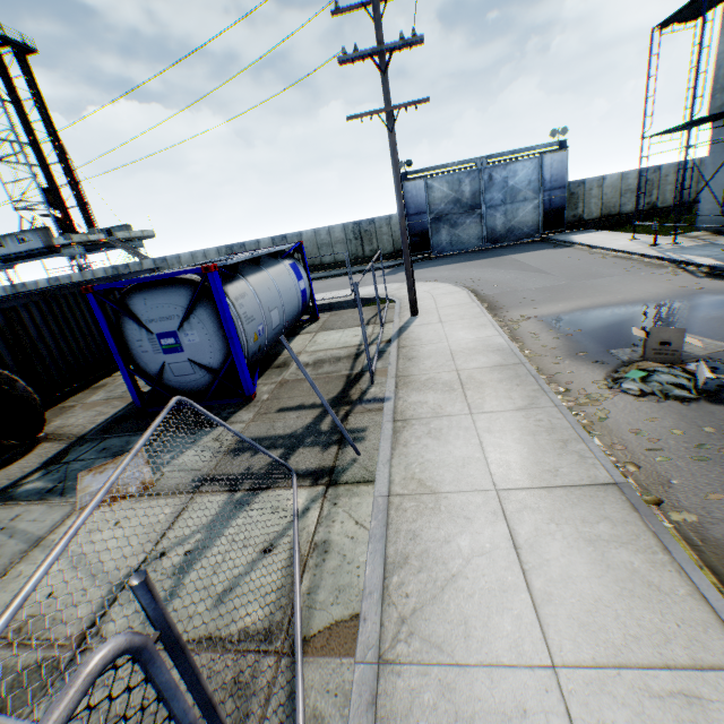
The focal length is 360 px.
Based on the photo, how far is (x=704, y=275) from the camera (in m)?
11.7

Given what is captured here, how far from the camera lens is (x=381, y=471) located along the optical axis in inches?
202

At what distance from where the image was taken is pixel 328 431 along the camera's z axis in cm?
638

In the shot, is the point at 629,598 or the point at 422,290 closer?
the point at 629,598

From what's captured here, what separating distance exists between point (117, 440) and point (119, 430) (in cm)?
52

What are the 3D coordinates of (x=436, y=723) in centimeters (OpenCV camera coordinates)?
(52, 252, 252)

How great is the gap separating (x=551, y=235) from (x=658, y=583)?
1105 inches

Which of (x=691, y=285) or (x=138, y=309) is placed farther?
(x=691, y=285)

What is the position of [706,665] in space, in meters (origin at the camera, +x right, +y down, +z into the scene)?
(2.44, 2.15, 2.56)

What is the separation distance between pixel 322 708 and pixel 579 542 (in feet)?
8.98

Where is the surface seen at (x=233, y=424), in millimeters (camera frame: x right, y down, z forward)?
(-2569, 1256, 7242)

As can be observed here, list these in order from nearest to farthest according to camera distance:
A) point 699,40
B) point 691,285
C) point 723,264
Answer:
point 691,285, point 723,264, point 699,40

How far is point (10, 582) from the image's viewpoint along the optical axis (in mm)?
4398

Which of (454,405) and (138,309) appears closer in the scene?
(454,405)

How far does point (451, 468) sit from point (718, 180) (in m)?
21.9

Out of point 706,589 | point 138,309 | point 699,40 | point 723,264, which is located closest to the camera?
point 706,589

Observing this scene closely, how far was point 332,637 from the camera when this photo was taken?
3.17m

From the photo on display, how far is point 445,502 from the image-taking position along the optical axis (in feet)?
14.4

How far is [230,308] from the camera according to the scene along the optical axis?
784 cm

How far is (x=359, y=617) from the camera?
329 cm

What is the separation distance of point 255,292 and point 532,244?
22494mm

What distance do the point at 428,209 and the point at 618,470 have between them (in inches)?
1044

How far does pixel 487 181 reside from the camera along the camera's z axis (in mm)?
26531
